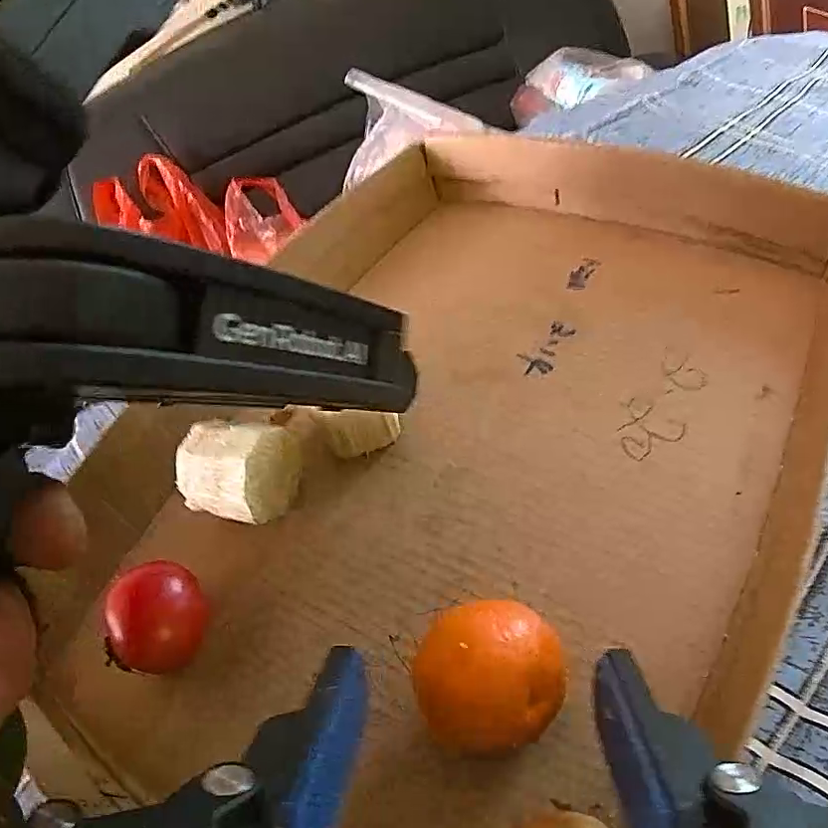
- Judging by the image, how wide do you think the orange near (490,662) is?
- 2.9 centimetres.
